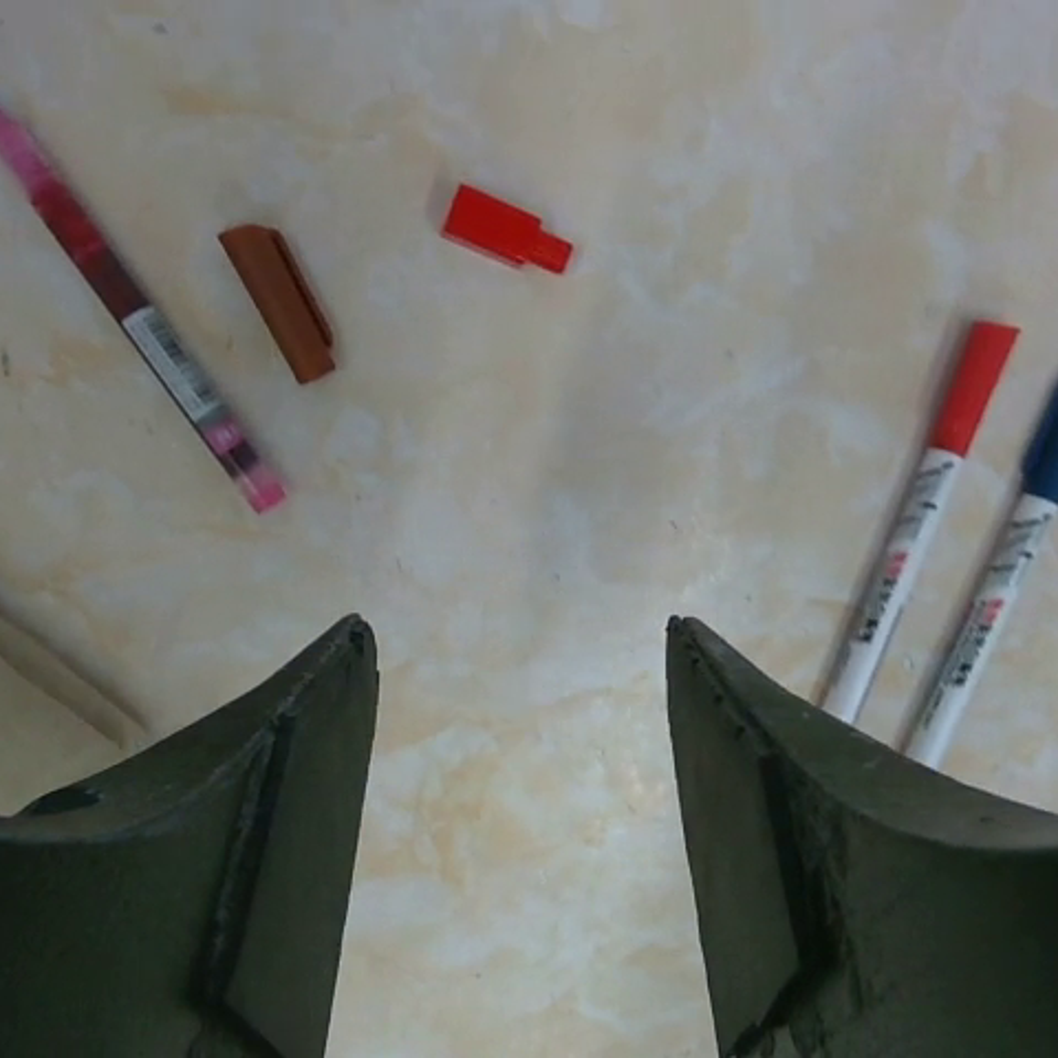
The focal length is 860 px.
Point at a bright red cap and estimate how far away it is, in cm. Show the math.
Location: (988, 340)
Edges: (944, 449), (997, 326)
Apparent size = √((997 - 944)² + (449 - 326)²) = 134 px
Actual size ≈ 3.8 cm
Depth = focal length · actual size / apparent size = 860 · 3.8 / 134 = 24.4 cm
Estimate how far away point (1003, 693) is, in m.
0.279
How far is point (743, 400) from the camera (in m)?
0.249
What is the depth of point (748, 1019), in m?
0.095
